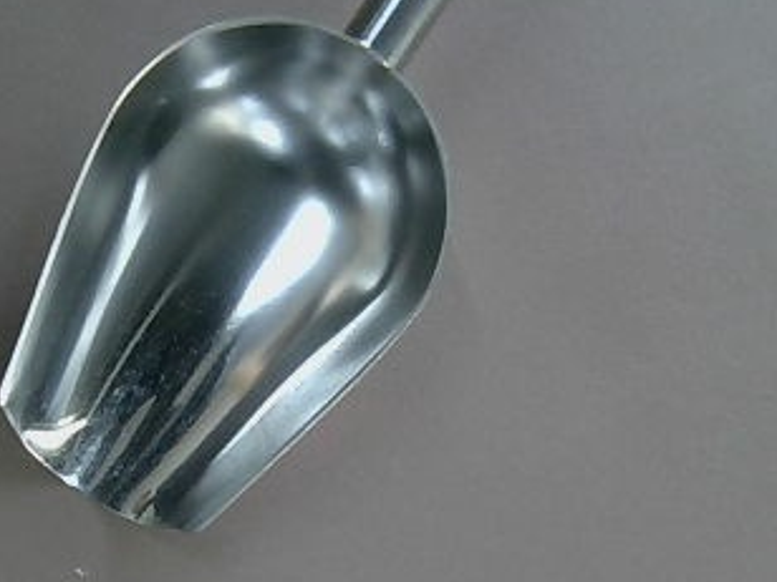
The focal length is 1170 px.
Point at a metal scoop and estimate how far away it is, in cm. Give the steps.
Position in the image: (248, 245)
Endpoints: (113, 105), (443, 237)
Apparent size = √((443 - 113)² + (237 - 105)²) = 355 px
Real size ≈ 9.3 cm
Distance = focal length × real size / apparent size = 1170 × 9.3 / 355 = 30.7 cm
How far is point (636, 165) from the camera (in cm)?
35.2
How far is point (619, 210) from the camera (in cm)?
35.3
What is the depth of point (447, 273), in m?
0.352
